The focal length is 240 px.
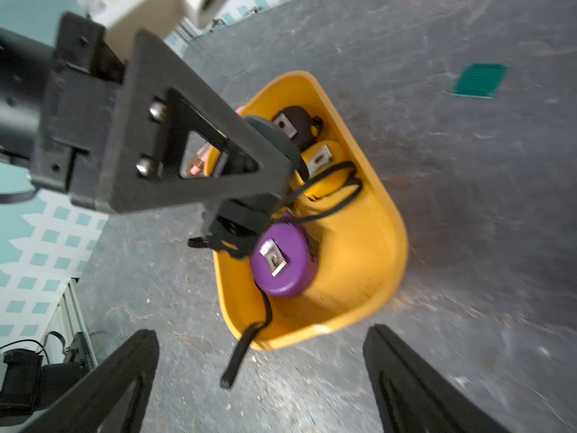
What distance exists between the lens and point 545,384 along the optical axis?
162 mm

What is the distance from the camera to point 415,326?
20.0 centimetres

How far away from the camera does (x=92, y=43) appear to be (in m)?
0.09

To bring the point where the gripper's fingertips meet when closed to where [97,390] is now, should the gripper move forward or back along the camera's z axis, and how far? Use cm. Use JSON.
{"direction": "back", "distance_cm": 3.8}

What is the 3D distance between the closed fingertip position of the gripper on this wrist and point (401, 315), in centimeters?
15.0

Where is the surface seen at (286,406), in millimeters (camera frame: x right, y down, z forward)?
(-4, 163, 229)

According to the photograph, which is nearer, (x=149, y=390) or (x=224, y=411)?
(x=149, y=390)

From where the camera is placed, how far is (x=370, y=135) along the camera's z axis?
0.27m

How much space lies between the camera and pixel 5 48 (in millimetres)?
99

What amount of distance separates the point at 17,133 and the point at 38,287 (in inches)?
28.41

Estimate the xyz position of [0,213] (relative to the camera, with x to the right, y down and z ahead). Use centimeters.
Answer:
(-65.3, -0.6, 47.2)

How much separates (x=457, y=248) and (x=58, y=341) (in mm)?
783

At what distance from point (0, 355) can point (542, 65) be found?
676 mm

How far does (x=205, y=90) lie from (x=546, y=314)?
0.23m

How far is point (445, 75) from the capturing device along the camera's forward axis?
0.807 feet

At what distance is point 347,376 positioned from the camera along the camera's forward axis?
0.21 metres

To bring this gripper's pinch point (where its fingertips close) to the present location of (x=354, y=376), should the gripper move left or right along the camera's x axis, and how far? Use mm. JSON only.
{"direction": "right", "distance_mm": 63}

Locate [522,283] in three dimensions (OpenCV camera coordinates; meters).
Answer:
(0.151, 0.040, 0.179)

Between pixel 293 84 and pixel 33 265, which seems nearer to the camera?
pixel 293 84

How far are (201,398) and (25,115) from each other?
303mm

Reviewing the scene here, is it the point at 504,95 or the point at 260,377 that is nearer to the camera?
the point at 504,95

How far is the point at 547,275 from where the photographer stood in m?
0.17

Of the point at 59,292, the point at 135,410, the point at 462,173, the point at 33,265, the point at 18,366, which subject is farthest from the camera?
the point at 59,292

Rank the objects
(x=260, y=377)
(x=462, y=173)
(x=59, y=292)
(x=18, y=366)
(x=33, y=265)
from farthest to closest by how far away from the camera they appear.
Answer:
(x=59, y=292), (x=33, y=265), (x=18, y=366), (x=260, y=377), (x=462, y=173)

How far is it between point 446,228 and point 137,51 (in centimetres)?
23.0

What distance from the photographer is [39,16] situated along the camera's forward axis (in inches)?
17.47

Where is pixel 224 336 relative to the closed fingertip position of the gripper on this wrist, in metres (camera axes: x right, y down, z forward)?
(-0.068, 0.086, 0.191)
